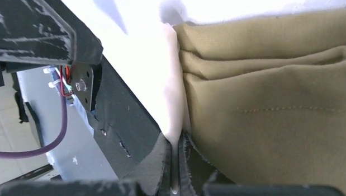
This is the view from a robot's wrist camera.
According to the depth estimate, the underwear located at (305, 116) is 9.2 cm from the camera.
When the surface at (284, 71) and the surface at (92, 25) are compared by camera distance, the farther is the surface at (92, 25).
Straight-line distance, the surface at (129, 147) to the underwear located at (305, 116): 17.4 cm.
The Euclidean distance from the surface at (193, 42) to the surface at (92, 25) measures 12.9 cm.
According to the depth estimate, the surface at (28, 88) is 58.4 cm from the camera.
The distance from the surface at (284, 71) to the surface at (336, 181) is 4.7 cm.
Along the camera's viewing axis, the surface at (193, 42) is 12.6 cm out.
